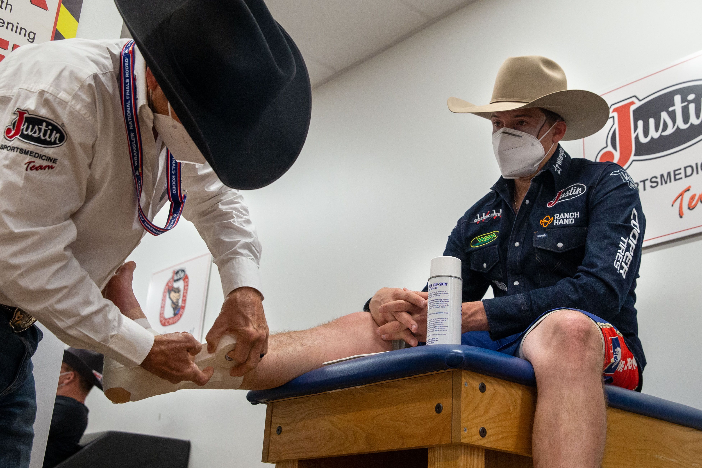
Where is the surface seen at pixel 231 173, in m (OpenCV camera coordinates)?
(-0.20, -0.10, 1.09)

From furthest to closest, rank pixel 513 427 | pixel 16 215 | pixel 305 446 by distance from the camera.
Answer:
pixel 305 446, pixel 513 427, pixel 16 215

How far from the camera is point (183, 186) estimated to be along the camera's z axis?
1.49 metres

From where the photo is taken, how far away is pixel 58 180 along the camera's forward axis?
1041 mm

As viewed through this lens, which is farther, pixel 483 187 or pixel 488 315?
pixel 483 187

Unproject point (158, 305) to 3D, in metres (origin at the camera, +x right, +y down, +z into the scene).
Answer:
(-1.31, 0.49, 4.52)

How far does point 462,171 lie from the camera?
2835mm

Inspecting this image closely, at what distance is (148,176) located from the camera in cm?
121

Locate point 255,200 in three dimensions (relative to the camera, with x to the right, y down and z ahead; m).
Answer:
(-0.59, -0.20, 4.10)

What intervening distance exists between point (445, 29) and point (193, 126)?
2406mm

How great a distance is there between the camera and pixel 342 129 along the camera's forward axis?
144 inches

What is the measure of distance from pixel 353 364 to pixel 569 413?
417mm

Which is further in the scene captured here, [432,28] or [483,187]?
[432,28]

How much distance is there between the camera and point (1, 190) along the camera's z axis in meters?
0.97

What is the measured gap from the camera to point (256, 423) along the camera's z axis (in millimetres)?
3336

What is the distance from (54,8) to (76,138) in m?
1.08

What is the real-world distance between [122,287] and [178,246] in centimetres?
314

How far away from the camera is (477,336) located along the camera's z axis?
173 cm

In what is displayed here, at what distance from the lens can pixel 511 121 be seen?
6.38ft

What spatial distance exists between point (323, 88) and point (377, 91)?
1.64 feet

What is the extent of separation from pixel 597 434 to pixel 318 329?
2.47 ft

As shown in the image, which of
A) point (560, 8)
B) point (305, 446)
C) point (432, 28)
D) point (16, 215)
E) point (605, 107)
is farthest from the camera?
point (432, 28)
